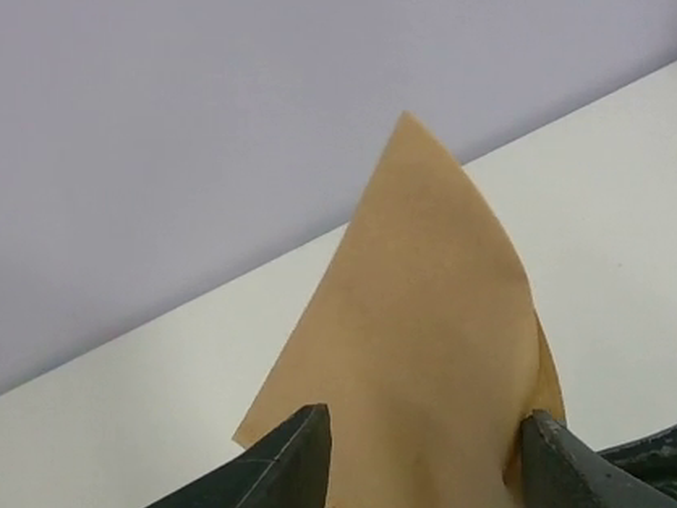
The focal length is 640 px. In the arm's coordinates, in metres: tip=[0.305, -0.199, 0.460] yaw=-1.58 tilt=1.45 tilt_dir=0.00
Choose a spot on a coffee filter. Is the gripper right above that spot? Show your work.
Coffee filter: pixel (420, 311)
Where the gripper would land: (423, 430)
Offset right in the image ≈ 0.001 m
Offset up in the image ≈ 0.022 m
Image right, in the arm's axes = (cos(yaw), sin(yaw)) = (cos(-1.58), sin(-1.58)) = (-0.009, -1.000)
Image up, in the arm's axes = (-sin(yaw), cos(yaw)) = (1.000, -0.009)
Move = offset right × image right + offset up × image up = 0.001 × (-0.009, -1.000) + 0.022 × (1.000, -0.009) = (0.022, -0.001) m
New position = tip + move = (0.305, -0.199) + (0.022, -0.001) = (0.327, -0.200) m
Distance to move = √(0.022² + (-0.001)²) = 0.022 m
Lined up (within 0.02 m)? 0.022 ≥ 0.02, so no
